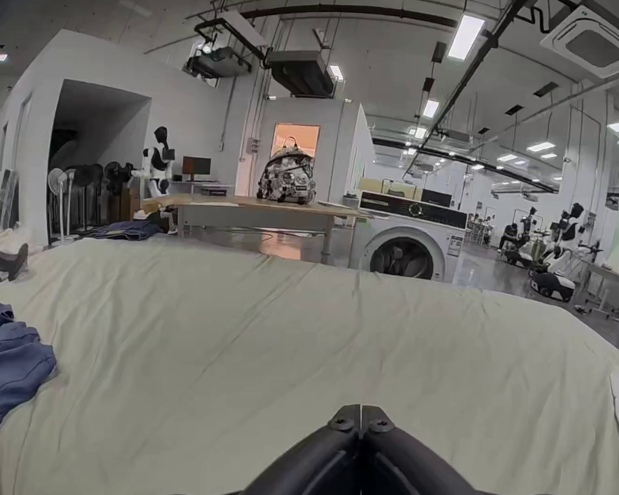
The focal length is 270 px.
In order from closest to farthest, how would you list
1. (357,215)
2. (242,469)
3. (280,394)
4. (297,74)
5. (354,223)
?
(242,469) < (280,394) < (357,215) < (354,223) < (297,74)

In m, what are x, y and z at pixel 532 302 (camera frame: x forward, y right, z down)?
(0.717, 0.797, 0.174)

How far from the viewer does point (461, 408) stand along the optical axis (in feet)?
0.885

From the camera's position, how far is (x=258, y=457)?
0.680 ft

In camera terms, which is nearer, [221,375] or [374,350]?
[221,375]

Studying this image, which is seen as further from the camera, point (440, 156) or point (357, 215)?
point (440, 156)

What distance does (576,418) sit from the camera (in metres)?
0.199

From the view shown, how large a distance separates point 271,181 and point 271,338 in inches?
39.78

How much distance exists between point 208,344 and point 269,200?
3.348 feet

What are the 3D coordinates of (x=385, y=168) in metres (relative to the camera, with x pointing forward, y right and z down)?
(7.609, 2.175, -2.407)

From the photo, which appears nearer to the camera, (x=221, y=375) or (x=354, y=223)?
(x=221, y=375)

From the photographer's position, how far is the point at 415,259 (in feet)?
4.738

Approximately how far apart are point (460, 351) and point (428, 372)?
0.111 m

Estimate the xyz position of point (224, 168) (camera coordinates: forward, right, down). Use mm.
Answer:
(6017, -1999, -1870)

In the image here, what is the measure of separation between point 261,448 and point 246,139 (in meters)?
6.629

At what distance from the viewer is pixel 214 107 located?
5706 millimetres

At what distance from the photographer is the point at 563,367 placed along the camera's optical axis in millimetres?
330

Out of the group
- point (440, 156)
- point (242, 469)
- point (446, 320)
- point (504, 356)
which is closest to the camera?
point (242, 469)

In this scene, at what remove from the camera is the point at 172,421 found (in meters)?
0.235

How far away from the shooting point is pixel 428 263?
135.9 centimetres

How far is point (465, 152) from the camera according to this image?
22.642 feet

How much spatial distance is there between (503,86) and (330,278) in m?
8.660

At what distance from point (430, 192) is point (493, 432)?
7.742 meters
